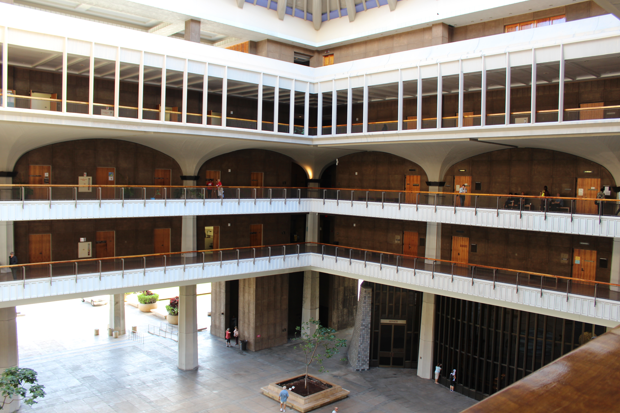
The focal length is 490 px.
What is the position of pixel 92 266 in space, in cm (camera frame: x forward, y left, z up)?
(2486, 1113, -308)

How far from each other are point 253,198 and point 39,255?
13197 mm

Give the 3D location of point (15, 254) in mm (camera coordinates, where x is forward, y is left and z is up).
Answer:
(27923, 17006, -2749)

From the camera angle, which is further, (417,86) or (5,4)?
(417,86)

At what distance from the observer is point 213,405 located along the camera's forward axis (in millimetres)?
27524

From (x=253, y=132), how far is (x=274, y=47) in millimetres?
9971

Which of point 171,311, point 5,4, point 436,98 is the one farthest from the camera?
point 171,311

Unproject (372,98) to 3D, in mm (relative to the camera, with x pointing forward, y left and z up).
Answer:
(35400, -4536, 7883)

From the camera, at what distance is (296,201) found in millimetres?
33963

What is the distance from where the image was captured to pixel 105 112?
25647 mm

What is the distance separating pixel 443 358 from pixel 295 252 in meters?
11.9

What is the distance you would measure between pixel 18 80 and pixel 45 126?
5.46 m

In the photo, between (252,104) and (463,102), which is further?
(252,104)

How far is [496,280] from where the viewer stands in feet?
81.5

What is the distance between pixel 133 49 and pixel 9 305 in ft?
46.5

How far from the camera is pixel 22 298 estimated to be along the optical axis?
22.6m

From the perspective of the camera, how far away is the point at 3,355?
83.1 feet

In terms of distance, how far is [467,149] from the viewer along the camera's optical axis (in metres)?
30.5

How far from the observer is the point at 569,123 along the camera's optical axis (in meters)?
23.3

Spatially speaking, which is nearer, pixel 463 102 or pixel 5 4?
pixel 5 4

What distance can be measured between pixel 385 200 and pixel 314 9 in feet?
56.7

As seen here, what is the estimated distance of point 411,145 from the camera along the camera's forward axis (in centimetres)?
3145

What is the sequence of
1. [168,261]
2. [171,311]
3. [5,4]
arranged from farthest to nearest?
[171,311] → [168,261] → [5,4]
